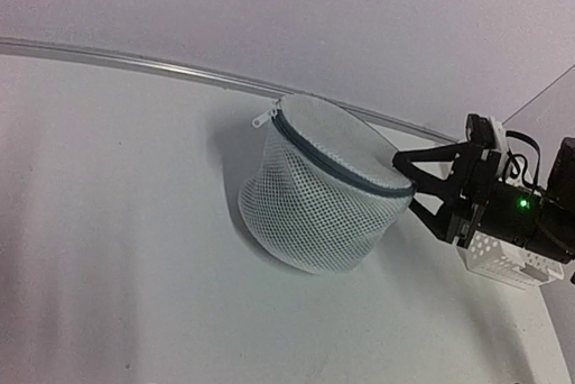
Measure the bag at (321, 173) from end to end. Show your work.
Physical size ≈ 16.8 cm
Opposite edges: (261, 246), (364, 123)
Apparent size = √((364 − 261)² + (246 − 123)²) = 160 px
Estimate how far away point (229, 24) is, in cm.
48.0
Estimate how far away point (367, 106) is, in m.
0.715
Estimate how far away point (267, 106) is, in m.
0.543
